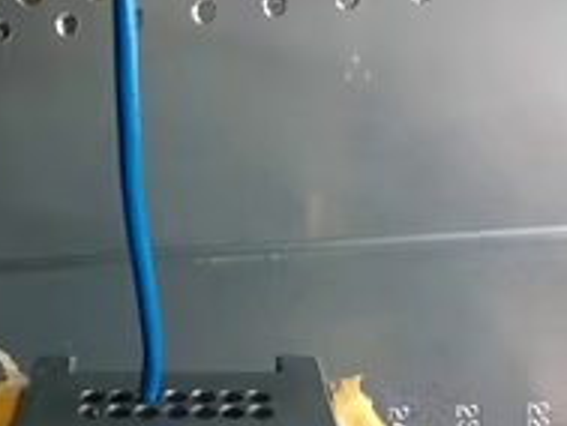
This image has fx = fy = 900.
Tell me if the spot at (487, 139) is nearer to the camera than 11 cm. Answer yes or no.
No
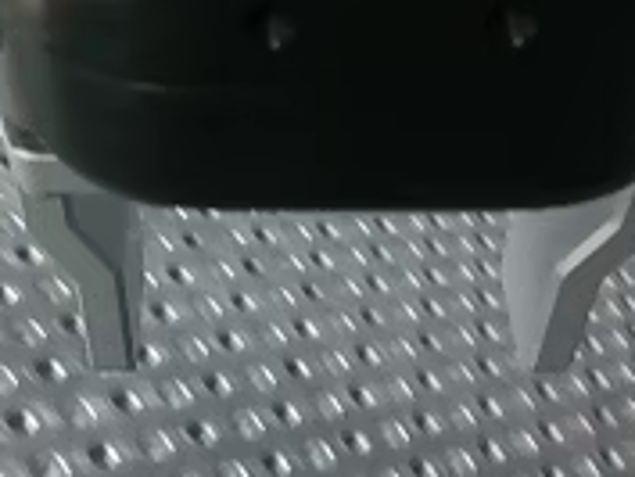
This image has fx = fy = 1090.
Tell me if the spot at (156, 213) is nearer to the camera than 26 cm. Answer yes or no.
No
